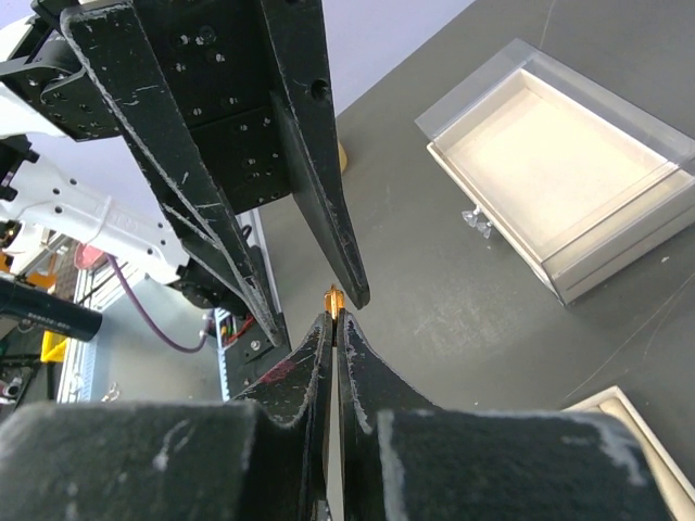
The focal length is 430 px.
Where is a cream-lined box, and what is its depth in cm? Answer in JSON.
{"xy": [582, 179], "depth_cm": 39.4}
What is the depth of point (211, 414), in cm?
3.4
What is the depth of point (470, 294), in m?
0.462
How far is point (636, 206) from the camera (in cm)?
31.7
